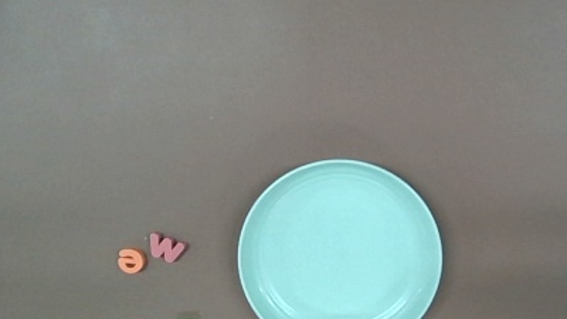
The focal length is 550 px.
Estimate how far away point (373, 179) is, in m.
0.536
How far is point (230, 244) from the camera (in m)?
0.559
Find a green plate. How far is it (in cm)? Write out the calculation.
Location: (342, 255)
Opposite edges: (237, 258), (442, 258)
Span in the image = 442 - 237 = 205 px
Real span ≈ 20.1 cm
Depth = focal length × real span / span in the image = 550 × 20.1 / 205 = 53.9 cm
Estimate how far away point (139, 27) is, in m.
0.526
